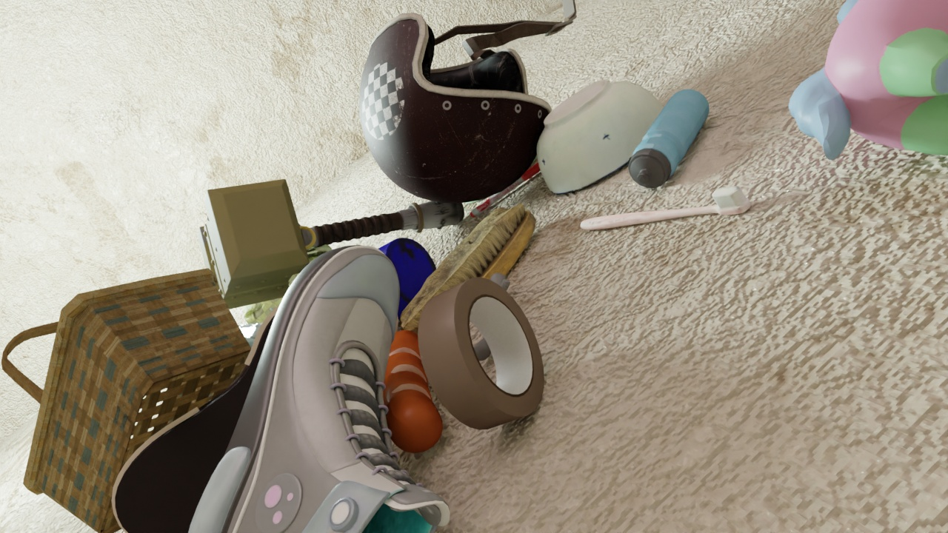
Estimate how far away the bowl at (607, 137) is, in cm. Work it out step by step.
Edges: (540, 172), (655, 96)
True span across the line of sight ≈ 15.2 cm
Span in pixels = √((655 - 540)² + (172 - 96)²) = 138 px
Focal length ≈ 680 px
Distance = focal length × true span / span in pixels = 680 × 15.2 / 138 = 74.9 cm
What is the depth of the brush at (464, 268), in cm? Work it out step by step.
Edges: (407, 330), (528, 210)
True span across the line of sight ≈ 16.7 cm
Span in pixels = √((528 - 407)² + (330 - 210)²) = 170 px
Distance = focal length × true span / span in pixels = 680 × 16.7 / 170 = 66.8 cm
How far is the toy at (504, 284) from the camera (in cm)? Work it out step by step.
Edges: (502, 273), (480, 360)
True span across the line of sight ≈ 7.5 cm
Span in pixels = √((502 - 480)² + (360 - 273)²) = 90 px
Distance = focal length × true span / span in pixels = 680 × 7.5 / 90 = 56.7 cm
